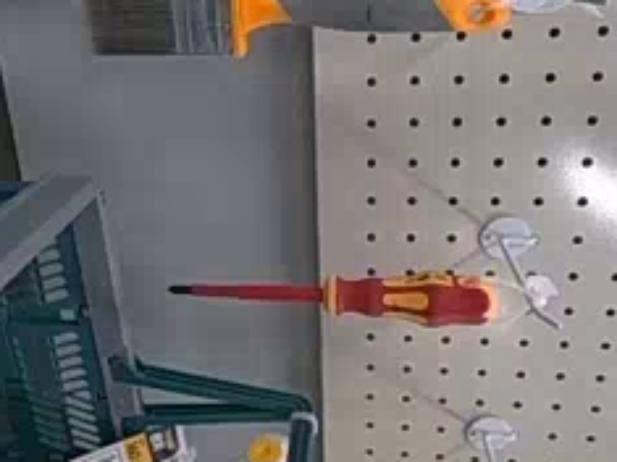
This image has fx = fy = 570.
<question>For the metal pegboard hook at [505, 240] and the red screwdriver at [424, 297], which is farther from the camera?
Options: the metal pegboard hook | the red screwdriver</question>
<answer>the metal pegboard hook</answer>
